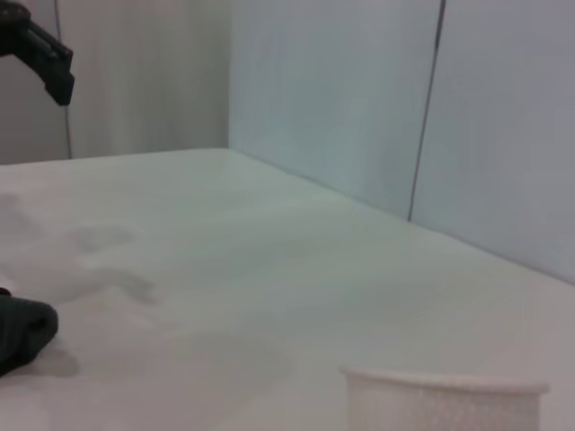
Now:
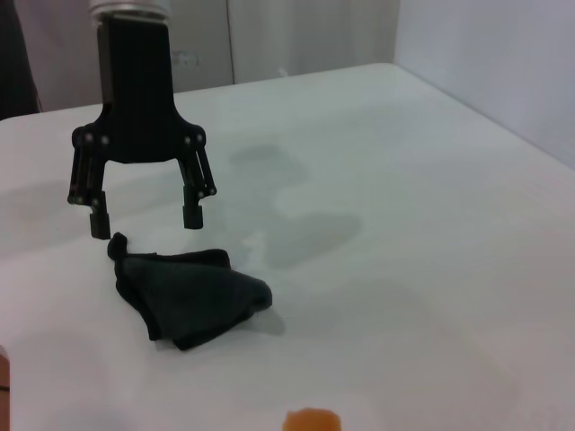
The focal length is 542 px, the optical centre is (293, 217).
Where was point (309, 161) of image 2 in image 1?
[132, 217]
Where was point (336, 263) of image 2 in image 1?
[155, 301]
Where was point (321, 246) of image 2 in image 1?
[137, 287]
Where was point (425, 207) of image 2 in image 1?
[258, 250]
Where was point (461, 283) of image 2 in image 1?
[296, 309]
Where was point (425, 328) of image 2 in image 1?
[256, 352]
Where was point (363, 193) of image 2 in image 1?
[191, 241]
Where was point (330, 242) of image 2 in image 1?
[149, 283]
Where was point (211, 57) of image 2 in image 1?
hidden
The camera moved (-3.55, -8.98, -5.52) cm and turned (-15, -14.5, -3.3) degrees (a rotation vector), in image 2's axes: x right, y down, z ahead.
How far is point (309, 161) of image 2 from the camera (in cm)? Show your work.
Same point in image 1: (132, 217)
Lens distortion: small
Without the rotation = (132, 217) rotated by (15, 14.5, 3.3) degrees = (276, 69)
Disparity in y = 69 - 161 = -92 px
Pixels from centre = 69 - 217 = -148 px
Depth = (focal length * move down - pixels from centre * move ahead) / disparity = (542 * (-8.98) - (-148) * (-5.52)) / (-92) = (-4867.16 - 816.96) / (-92) = -5684.12 / (-92) = 61.8 cm
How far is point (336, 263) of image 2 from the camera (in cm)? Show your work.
Same point in image 1: (155, 301)
Lens distortion: small
Without the rotation = (155, 301) rotated by (15, 14.5, 3.3) degrees = (296, 153)
Disparity in y = 153 - 263 = -110 px
Pixels from centre = 153 - 217 = -64 px
Depth = (focal length * move down - pixels from centre * move ahead) / disparity = (542 * (-8.98) - (-64) * (-5.52)) / (-110) = (-4867.16 - 353.28) / (-110) = -5220.44 / (-110) = 47.5 cm
